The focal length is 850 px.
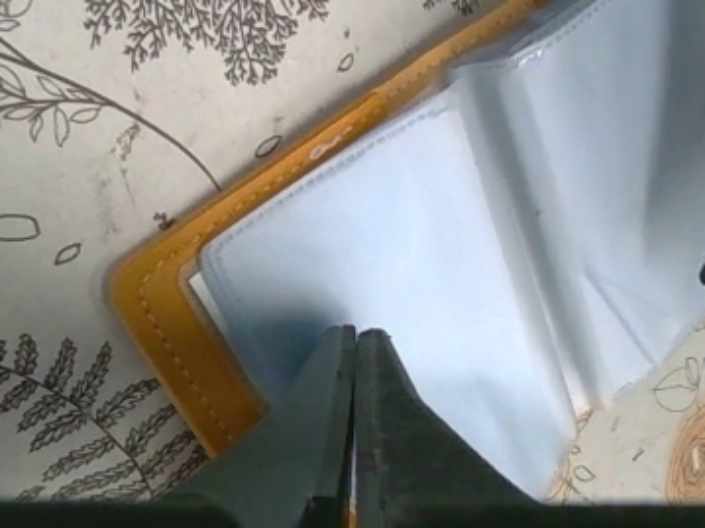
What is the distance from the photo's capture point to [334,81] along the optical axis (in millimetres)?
147

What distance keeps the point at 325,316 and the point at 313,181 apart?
0.024 m

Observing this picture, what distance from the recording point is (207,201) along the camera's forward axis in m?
0.135

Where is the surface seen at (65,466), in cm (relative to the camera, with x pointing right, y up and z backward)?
(-4.3, -3.0, -12.8)

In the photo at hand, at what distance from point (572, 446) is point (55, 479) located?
0.440 ft

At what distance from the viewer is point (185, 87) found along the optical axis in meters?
0.129

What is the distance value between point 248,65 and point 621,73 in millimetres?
83

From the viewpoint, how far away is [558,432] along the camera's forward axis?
0.624 feet

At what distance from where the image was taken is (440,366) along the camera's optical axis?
0.166 metres

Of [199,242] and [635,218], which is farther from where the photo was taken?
[635,218]

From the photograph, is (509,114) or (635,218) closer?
(509,114)

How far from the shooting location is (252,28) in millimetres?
134

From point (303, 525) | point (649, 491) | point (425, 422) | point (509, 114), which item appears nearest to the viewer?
point (303, 525)

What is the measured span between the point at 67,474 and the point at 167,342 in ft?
0.080

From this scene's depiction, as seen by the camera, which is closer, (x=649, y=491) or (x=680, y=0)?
(x=680, y=0)

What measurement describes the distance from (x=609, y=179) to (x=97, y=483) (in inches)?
4.61

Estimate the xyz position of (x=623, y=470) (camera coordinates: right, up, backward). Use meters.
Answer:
(0.075, -0.057, -0.234)

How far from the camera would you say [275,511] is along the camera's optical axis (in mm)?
73

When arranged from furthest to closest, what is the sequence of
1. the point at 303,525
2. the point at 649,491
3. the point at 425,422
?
the point at 649,491, the point at 425,422, the point at 303,525

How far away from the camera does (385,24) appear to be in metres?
0.151

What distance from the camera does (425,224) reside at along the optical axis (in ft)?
0.518

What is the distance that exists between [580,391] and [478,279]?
45 mm

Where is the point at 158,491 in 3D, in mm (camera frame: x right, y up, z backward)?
(-32, -37, -139)
